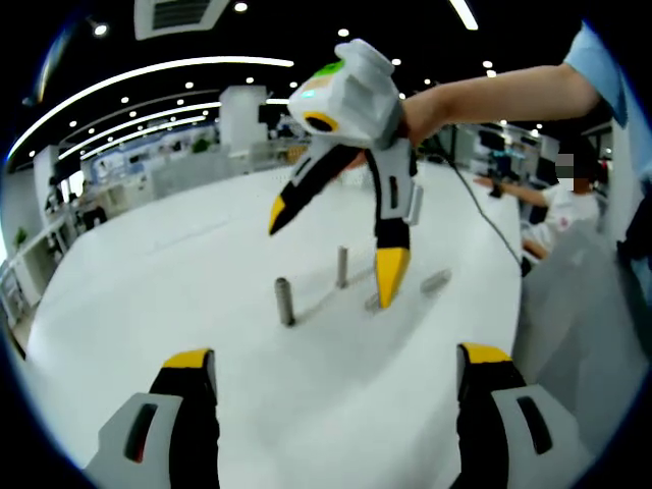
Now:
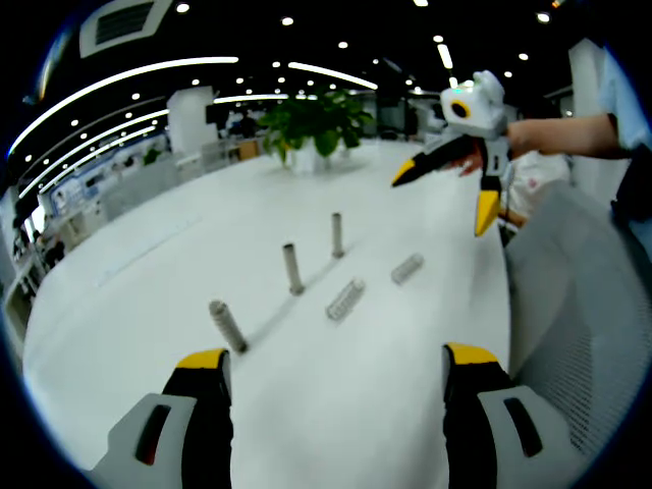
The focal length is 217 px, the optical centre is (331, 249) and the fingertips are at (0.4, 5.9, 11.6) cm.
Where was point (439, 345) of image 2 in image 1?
[455, 345]
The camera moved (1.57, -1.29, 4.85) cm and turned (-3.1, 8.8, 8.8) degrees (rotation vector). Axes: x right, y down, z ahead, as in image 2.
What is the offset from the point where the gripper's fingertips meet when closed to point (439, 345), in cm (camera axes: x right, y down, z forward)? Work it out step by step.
In image 1: (455, 345)
Lens distortion: significant, but it mostly cancels in the depth
Corrected for the turn = (455, 345) rotated by (3.1, -8.8, -8.8) degrees = (423, 309)
Disparity in y = 309 − 345 = -36 px
Pixels from centre = 309 − 249 = 60 px
Depth = (focal length × move down − pixels from centre × move ahead) / disparity = (217 × (-1.29) − 60 × 4.85) / (-36) = (-279.93 − 291) / (-36) = -570.93 / (-36) = 15.9 cm
Right of the camera ≈ 9.4 cm
Down from the camera ≈ 8.4 cm
From the fingertips = (right, down, depth) − fingertips = (9.4, 8.4, 15.9) − (0.4, 5.9, 11.6) = (9.0, 2.5, 4.3) cm
Is that point where the fingertips would close? no
